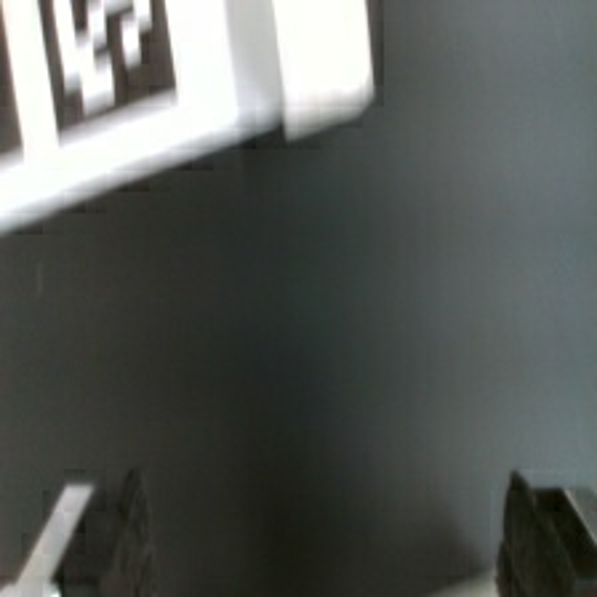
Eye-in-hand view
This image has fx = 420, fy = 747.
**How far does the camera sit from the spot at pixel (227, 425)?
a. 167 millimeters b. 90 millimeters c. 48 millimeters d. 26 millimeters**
a

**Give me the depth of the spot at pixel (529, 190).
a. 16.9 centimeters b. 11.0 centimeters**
a

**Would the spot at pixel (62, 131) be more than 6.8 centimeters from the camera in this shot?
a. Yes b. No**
a

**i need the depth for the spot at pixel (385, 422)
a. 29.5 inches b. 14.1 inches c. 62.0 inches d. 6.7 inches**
d

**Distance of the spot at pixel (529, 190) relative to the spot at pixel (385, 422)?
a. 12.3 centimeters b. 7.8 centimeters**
b

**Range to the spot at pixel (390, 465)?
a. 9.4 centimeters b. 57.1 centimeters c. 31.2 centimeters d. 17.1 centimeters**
d

